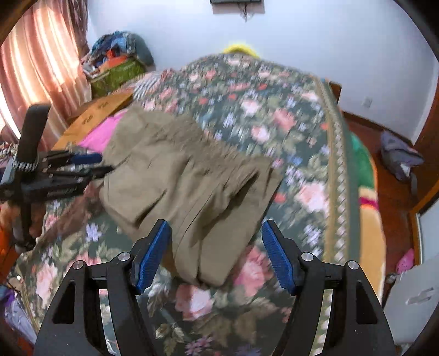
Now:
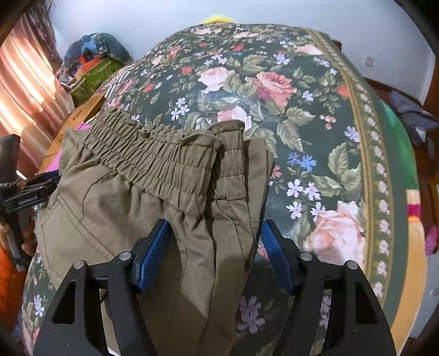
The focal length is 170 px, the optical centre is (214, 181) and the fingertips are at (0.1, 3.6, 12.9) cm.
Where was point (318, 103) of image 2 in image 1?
[308, 132]
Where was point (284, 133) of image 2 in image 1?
[286, 145]
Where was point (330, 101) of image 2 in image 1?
[315, 131]
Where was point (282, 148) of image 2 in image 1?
[284, 152]
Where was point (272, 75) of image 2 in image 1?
[283, 112]
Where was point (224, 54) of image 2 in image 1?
[255, 91]
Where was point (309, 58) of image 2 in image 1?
[307, 104]
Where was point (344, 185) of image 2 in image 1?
[316, 175]
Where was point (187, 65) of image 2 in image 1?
[231, 93]
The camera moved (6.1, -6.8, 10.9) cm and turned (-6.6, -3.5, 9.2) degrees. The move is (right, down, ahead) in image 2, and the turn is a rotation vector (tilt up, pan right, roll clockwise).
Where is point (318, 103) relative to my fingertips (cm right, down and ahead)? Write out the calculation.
In image 1: (308, 132)
Lens distortion: significant, but it mostly cancels in the depth
With the camera's turn undone = (308, 132) rotated by (6.6, 3.5, -9.2) degrees = (315, 91)
Shift in y = 91 − 103 = -12 px
Pixels from centre = 91 − 181 = -90 px
Depth = (focal length × move down − pixels from centre × move ahead) ÷ shift = (170 × (-6.8) − (-90) × 10.9) ÷ (-12) = (-1156 − (-981)) ÷ (-12) = -175 ÷ (-12) = 14.6 cm
Right of the camera ≈ 11.5 cm
Down from the camera ≈ -8.6 cm
From the fingertips = (right, down, depth) − fingertips = (11.5, -8.6, 14.6) − (0.1, 3.6, 12.9) = (11.4, -12.2, 1.7) cm
Between the fingers? no
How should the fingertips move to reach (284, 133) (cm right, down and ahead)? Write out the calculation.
In image 1: (286, 145)
Lens distortion: too large to triangulate
Depth ≈ 14.4 cm
Right of the camera ≈ 6.5 cm
Down from the camera ≈ -4.4 cm
From the fingertips = (right, down, depth) − fingertips = (6.5, -4.4, 14.4) − (0.1, 3.6, 12.9) = (6.4, -8.0, 1.5) cm
Between the fingers? no
